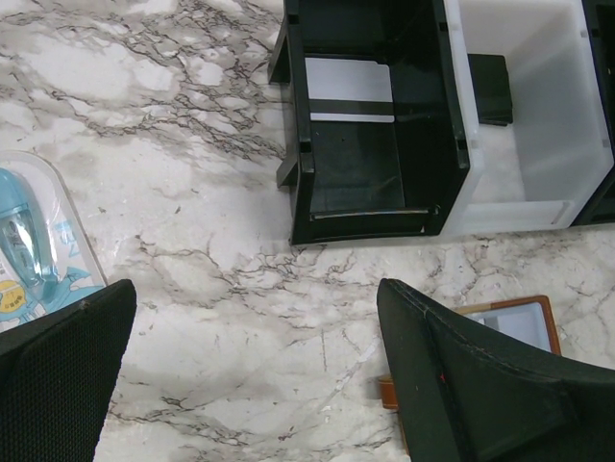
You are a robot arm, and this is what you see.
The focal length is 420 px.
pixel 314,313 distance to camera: 32.9 cm
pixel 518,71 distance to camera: 39.3 cm
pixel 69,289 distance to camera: 28.4 cm
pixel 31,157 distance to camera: 29.2 cm
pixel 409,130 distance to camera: 34.9 cm
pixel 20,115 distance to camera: 29.6 cm
